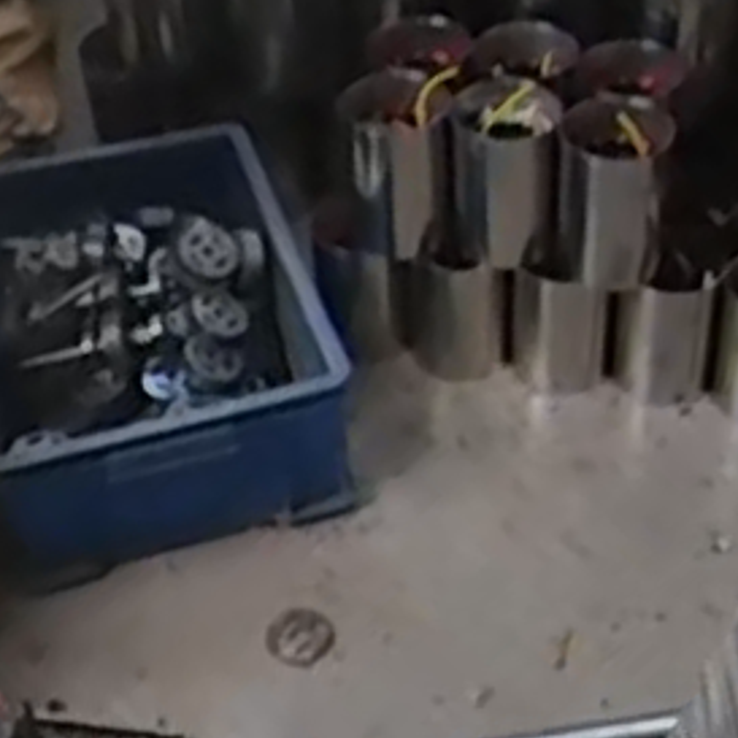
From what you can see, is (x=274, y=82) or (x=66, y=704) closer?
(x=66, y=704)

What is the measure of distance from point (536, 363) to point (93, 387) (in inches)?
14.75

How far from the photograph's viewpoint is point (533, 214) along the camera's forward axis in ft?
4.17

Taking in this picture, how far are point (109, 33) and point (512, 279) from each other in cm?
46.9

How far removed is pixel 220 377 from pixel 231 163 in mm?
211

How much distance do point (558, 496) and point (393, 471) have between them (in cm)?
13.6

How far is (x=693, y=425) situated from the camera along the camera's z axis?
1323 millimetres

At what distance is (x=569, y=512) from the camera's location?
126.6cm

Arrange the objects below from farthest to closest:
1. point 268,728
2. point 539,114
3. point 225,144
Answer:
1. point 225,144
2. point 539,114
3. point 268,728

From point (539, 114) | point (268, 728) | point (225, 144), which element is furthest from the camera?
point (225, 144)

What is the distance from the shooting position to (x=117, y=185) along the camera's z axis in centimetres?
140.4

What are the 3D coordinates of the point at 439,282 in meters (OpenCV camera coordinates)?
(0.059, -0.072, 1.326)

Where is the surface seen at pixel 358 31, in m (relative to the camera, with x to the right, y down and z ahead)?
(-0.009, -0.295, 1.385)

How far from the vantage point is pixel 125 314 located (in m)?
1.31

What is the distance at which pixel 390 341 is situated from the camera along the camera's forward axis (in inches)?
54.45

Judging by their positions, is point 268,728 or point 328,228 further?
point 328,228

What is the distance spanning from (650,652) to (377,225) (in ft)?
1.36

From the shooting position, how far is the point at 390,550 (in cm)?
124.1

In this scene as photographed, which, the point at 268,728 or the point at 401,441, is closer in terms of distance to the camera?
the point at 268,728

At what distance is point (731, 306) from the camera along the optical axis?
1.26m

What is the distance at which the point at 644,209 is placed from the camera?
123.4 cm

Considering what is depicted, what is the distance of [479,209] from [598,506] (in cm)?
25.9

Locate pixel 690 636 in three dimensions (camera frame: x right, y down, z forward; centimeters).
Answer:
(23.8, 19.8, 116.7)
